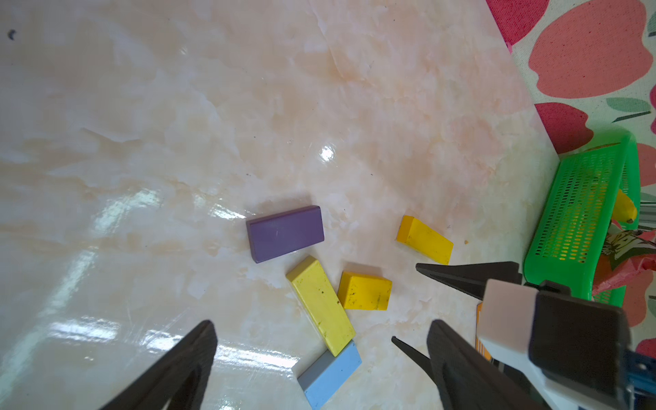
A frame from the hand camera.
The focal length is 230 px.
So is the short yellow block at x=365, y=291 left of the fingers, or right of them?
Right.
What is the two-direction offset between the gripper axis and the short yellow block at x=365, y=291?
Right: 42 millimeters, down: 93 millimeters.
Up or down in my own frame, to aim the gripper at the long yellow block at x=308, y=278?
Down.
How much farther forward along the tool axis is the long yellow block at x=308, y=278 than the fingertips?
84 millimeters.
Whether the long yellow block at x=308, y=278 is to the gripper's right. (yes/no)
No.
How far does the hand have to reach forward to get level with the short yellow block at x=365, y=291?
106 millimeters.
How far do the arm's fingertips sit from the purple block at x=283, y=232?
95 millimeters.
